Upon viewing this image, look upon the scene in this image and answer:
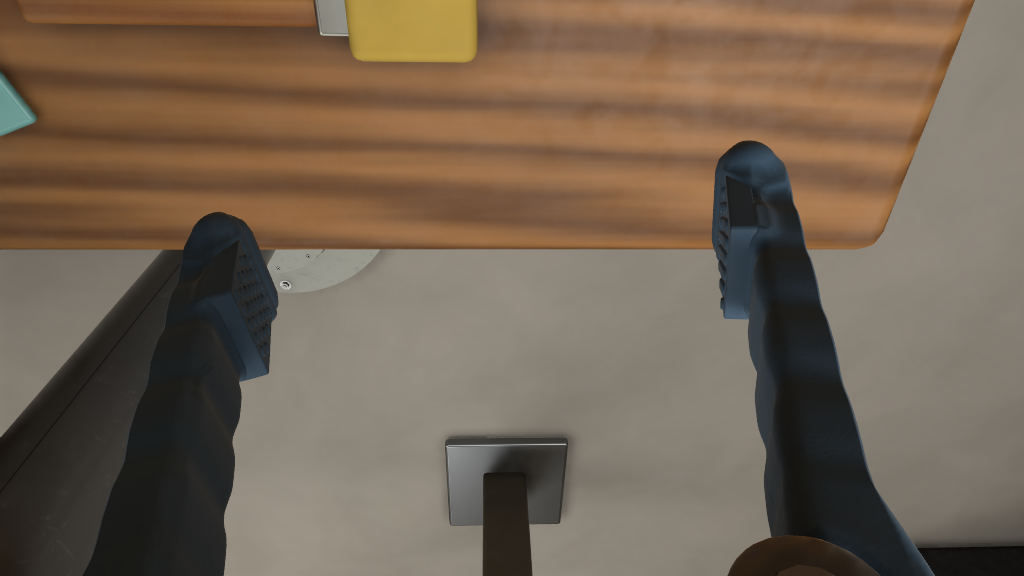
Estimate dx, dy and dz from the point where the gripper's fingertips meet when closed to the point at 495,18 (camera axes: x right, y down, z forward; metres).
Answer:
(-0.003, -0.160, 0.234)

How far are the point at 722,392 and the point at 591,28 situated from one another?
152.0cm

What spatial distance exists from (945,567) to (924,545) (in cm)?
9.1

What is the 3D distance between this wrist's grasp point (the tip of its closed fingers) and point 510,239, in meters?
0.328

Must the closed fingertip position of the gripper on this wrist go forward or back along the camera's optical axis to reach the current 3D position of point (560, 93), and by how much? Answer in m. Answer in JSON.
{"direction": "forward", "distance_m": 0.263}

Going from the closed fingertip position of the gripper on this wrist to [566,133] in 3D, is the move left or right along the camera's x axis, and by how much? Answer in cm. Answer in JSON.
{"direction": "right", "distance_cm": 4.7}

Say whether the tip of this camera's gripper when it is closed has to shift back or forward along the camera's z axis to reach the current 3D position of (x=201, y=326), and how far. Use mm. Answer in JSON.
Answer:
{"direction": "back", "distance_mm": 42}

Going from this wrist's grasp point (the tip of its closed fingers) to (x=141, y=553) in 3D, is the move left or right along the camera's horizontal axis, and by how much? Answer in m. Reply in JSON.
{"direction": "left", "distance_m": 0.044}

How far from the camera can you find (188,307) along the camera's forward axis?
139mm

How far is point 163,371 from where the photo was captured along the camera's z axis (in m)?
0.121

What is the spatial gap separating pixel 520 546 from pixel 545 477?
0.265 metres

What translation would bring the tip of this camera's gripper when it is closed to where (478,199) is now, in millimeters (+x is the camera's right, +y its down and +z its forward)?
(-18, -51, 306)

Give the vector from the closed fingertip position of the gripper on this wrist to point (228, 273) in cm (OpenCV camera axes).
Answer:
(-5.9, 1.4, -2.9)

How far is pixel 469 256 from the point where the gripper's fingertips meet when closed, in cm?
131.2

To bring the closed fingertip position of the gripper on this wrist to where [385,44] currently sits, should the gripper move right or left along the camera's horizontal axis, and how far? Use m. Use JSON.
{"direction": "left", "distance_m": 0.070}

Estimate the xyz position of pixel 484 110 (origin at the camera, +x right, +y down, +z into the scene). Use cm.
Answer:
(-2.0, -12.6, 44.3)

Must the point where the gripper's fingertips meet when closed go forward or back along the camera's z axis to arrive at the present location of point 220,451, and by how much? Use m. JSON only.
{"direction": "back", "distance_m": 0.058}

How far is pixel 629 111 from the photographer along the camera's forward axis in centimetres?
44.7

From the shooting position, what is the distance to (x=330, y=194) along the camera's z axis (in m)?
0.475

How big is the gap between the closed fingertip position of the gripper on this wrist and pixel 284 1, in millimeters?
290
